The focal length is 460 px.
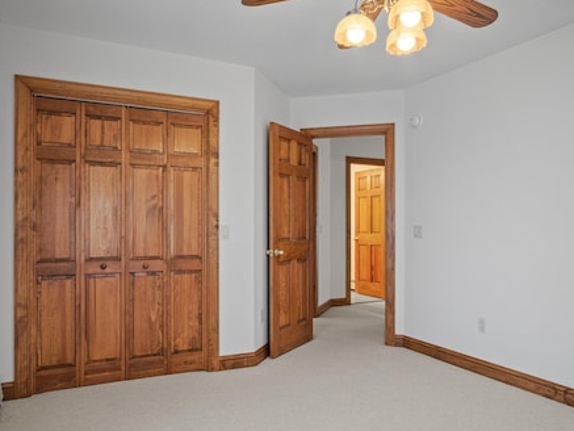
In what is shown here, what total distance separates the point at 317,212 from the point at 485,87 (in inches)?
119

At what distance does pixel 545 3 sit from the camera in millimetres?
2798

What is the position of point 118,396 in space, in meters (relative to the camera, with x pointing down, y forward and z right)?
(1.24, 3.15, -1.15)

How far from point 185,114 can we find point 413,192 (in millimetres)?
2205

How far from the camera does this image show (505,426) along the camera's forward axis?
2.61 metres

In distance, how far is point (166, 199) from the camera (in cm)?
367

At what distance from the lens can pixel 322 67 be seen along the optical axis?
3916 millimetres

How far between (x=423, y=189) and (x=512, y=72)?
125cm

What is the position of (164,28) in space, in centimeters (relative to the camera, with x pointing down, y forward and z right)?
(-127, 322, -83)

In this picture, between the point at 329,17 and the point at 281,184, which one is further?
the point at 281,184

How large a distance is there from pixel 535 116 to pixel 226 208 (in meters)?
2.43

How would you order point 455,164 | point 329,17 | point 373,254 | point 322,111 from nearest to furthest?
point 329,17
point 455,164
point 322,111
point 373,254

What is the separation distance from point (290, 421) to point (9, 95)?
282 cm

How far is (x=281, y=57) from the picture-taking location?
372cm

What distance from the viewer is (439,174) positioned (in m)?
4.15

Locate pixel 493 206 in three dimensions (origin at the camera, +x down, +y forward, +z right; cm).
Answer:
(-7, 363, 163)

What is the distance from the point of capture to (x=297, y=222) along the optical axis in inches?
176

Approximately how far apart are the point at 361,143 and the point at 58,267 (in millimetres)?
4863

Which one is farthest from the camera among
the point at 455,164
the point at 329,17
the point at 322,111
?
the point at 322,111

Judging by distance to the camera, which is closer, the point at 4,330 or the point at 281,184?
the point at 4,330

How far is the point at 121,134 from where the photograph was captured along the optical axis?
11.7 ft

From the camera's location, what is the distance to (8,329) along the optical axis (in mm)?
3137

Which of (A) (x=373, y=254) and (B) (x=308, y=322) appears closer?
(B) (x=308, y=322)
